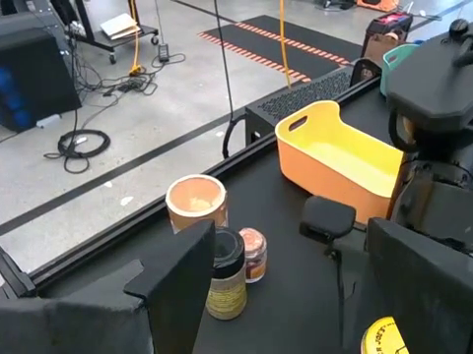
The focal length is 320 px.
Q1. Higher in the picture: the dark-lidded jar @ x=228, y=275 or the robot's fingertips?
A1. the robot's fingertips

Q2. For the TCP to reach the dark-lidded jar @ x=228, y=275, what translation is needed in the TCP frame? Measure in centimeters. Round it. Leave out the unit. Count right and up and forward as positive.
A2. [-4, -11, +13]

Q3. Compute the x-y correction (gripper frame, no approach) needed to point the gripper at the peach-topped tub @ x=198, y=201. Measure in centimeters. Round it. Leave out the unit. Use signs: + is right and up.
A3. [-7, -8]

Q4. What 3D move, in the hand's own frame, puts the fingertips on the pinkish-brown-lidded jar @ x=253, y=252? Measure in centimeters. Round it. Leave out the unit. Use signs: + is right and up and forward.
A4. [-2, -13, +19]

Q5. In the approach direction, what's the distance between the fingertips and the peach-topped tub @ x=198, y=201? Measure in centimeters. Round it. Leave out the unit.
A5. 21

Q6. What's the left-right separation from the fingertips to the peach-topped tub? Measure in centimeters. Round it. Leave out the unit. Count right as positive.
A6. -7

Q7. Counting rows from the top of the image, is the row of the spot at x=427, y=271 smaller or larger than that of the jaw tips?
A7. larger

